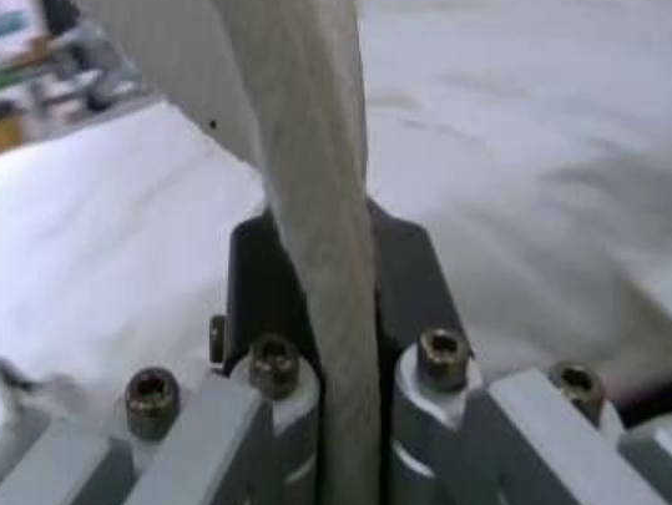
1. What depth does the camera see the bed located at [600, 72] at? (Unit: meters) Format: JSON
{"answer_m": 0.669}
2. how far away is the spot at pixel [499, 116] from the camera in this shot
(Unit: meters) Format: JSON
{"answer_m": 0.710}
3. does the spot at pixel [91, 316] sit further than 0.39 m away from the lens
Format: JSON
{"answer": true}
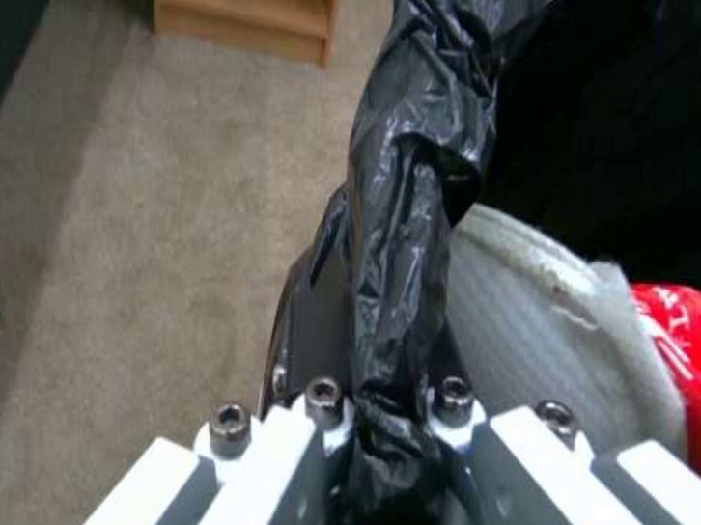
4. What depth does the camera see the spot at pixel [149, 330] at? (Unit: meters) Format: JSON
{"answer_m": 0.642}
5. how far away is the spot at pixel [44, 508] from the camera in this shot
(Unit: meters) Format: JSON
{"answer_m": 0.496}
6. does the spot at pixel [24, 250] sit further than 1 m away from the lens
Format: JSON
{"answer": false}
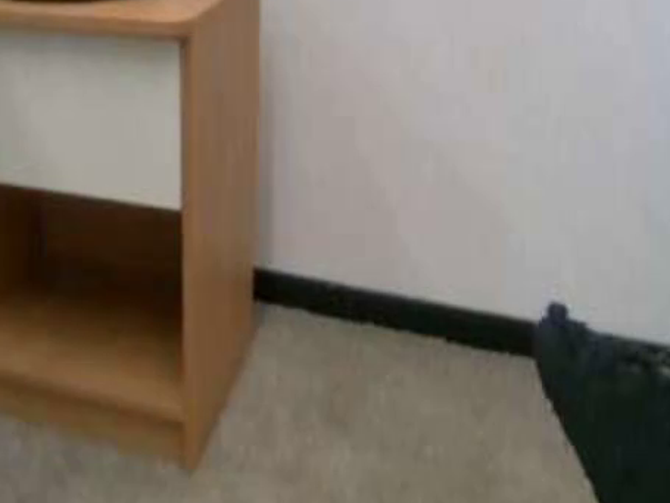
7. What depth does the camera see the spot at pixel [473, 130] at? (Unit: meters) Format: JSON
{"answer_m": 1.114}
8. how far away is the spot at pixel [245, 238] from the camera in this shot
(Unit: meters) Format: JSON
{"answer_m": 1.062}
9. does the spot at pixel [405, 455] sit further than 0.51 m away from the lens
Format: JSON
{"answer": true}
